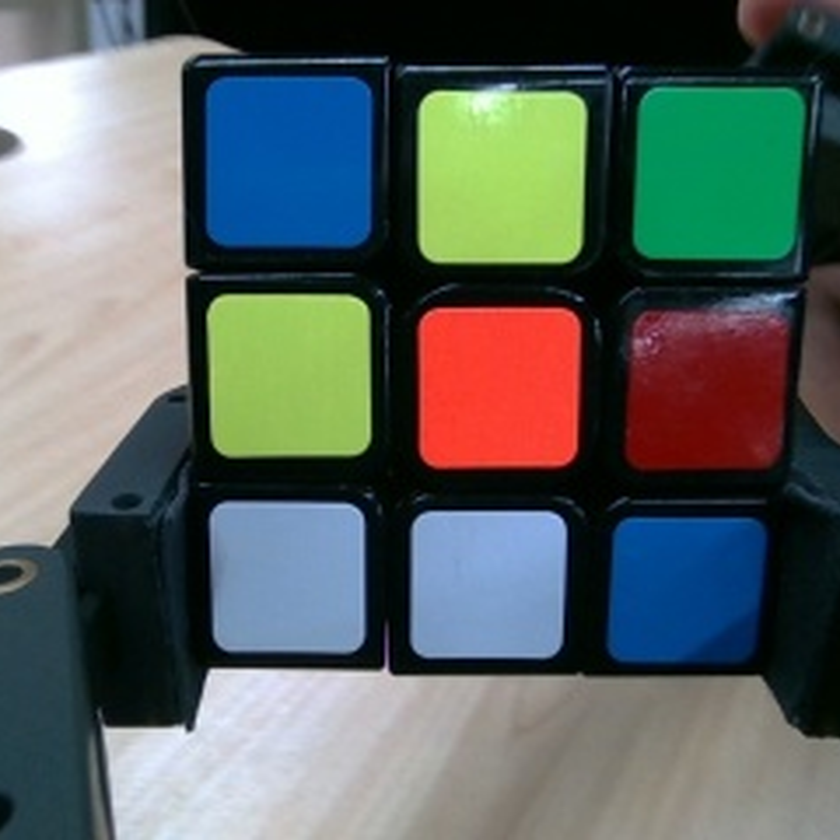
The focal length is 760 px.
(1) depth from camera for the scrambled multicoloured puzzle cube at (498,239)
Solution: 2.8 inches
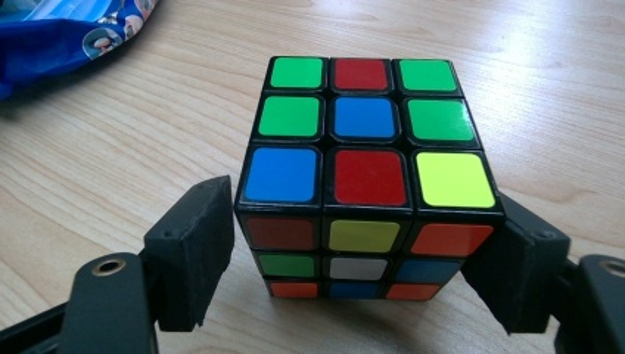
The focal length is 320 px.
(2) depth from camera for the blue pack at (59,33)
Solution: 6.5 inches
